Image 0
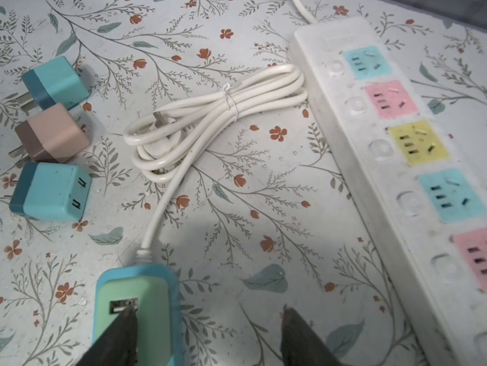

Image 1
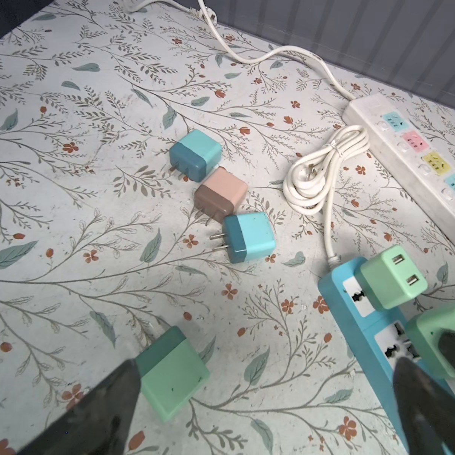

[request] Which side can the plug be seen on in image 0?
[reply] left
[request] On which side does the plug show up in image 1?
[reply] right
